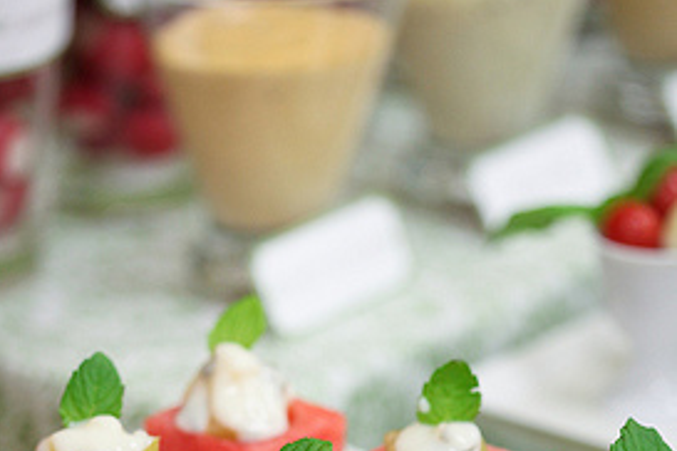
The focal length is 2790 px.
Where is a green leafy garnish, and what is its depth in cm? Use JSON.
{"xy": [546, 216], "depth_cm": 101.1}
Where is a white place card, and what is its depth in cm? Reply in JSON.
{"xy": [331, 266], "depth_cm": 103.2}
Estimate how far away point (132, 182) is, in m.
1.135
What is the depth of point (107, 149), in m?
1.122
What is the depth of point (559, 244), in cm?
113.4
